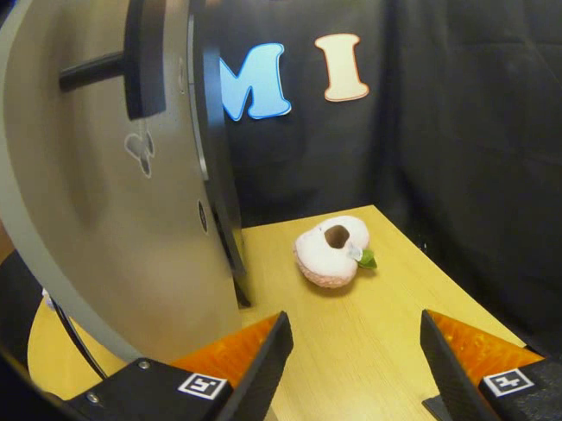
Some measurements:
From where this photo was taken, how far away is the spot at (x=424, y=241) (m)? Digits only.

0.982

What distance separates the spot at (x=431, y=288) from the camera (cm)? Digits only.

49.7

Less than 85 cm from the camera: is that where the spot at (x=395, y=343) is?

Yep.

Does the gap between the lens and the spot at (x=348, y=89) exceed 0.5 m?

Yep.

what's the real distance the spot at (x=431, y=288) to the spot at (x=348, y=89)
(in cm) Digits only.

77.6

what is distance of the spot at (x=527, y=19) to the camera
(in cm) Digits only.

33.3

